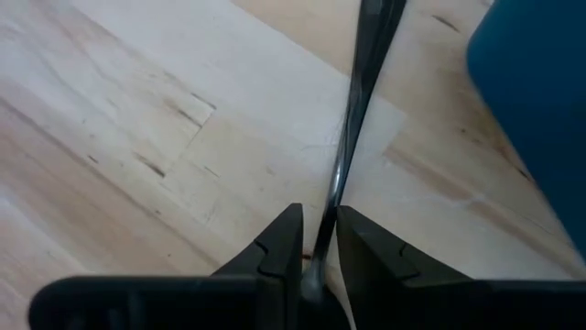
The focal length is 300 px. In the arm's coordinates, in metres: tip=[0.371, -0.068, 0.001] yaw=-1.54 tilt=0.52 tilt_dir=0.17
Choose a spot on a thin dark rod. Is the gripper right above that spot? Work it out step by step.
Thin dark rod: pixel (334, 198)
Spot straight below the gripper: (321, 217)
Offset right in the picture ≈ 0.005 m
Offset up in the picture ≈ 0.008 m
Picture right, in the arm's axes = (cos(yaw), sin(yaw)) = (cos(-1.54), sin(-1.54)) = (0.031, -1.000)
Picture up, in the arm's axes = (-sin(yaw), cos(yaw)) = (1.000, 0.031)
Move = offset right · picture right + offset up · picture up = 0.005 · (0.031, -1.000) + 0.008 · (1.000, 0.031) = (0.008, -0.005) m
Goal = tip + move = (0.371, -0.068) + (0.008, -0.005) = (0.379, -0.073) m
Distance to move = √(0.008² + (-0.005)²) = 0.009 m
Lined up (within 0.02 m)? 0.009 < 0.02, so yes
